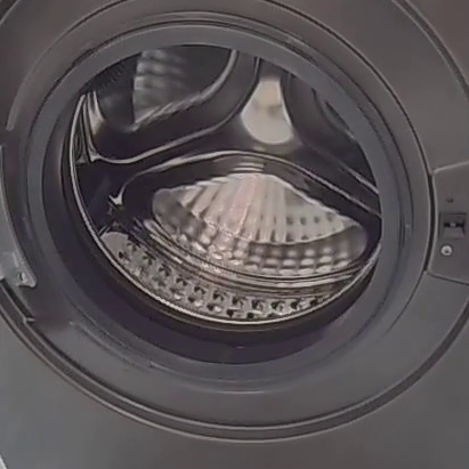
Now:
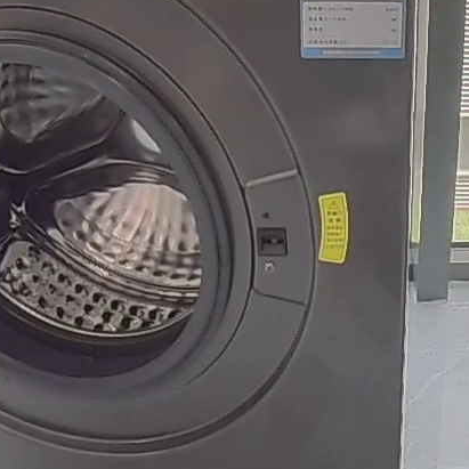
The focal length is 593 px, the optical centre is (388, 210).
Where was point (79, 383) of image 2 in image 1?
[227, 371]
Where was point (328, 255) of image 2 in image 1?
out of view
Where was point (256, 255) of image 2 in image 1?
[434, 238]
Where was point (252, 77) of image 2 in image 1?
[455, 68]
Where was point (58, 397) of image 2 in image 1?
[202, 385]
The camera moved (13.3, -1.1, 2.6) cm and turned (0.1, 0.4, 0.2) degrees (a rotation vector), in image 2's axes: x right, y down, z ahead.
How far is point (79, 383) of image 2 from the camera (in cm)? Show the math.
Same point in image 1: (227, 371)
Lens distortion: too large to triangulate
Estimated depth ≈ 49.4 cm
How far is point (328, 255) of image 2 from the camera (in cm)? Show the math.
Same point in image 1: out of view, so can't triangulate
Estimated depth ≈ 43.2 cm
